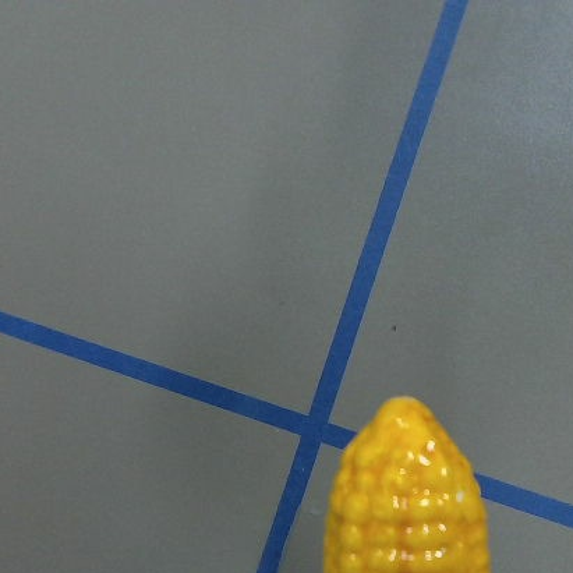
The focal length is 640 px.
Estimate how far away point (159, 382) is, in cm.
31.5
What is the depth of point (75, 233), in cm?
31.8
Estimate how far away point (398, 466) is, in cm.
13.4
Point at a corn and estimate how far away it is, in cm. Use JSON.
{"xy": [406, 537], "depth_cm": 12.7}
